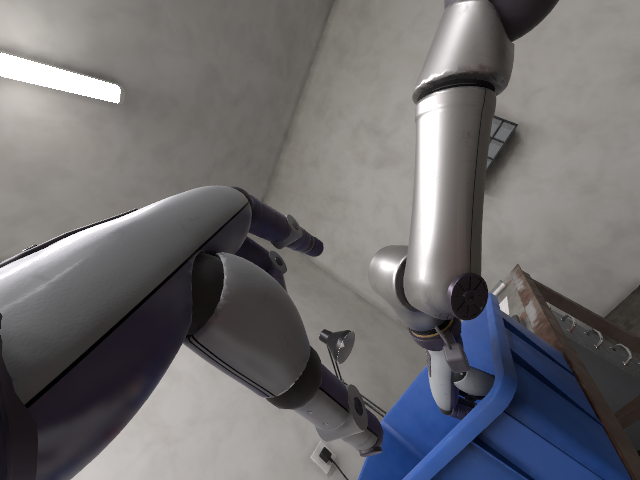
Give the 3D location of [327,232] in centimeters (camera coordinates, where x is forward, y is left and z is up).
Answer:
(232.4, -6.4, 6.4)

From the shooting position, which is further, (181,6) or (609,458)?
(181,6)

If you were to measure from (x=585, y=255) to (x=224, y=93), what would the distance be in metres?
2.300

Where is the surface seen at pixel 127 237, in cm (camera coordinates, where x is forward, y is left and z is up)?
(6.5, 4.6, 0.1)

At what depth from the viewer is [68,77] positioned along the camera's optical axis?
41.19 inches

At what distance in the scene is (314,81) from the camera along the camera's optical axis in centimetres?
215.2

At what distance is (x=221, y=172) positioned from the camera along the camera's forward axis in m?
1.995

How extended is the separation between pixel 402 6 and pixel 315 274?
195.0 centimetres

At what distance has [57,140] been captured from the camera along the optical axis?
3.841 feet

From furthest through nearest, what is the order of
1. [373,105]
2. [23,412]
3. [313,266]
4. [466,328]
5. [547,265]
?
[313,266]
[373,105]
[547,265]
[466,328]
[23,412]

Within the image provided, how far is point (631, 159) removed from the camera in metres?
1.392

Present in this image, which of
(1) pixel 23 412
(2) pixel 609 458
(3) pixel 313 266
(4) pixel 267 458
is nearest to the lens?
(1) pixel 23 412

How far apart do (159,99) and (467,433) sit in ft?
5.727

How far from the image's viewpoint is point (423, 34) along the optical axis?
1741mm

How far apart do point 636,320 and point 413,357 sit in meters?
1.124

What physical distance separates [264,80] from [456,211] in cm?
199.2

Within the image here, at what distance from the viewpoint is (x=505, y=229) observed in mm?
1704

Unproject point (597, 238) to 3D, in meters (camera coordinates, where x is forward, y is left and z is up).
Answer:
(1.505, -1.523, 0.008)

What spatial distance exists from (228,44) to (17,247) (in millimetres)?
1456

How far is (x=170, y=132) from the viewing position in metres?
1.540

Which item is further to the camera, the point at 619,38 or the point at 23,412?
the point at 619,38

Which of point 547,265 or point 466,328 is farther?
point 547,265

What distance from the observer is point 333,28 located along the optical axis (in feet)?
6.596
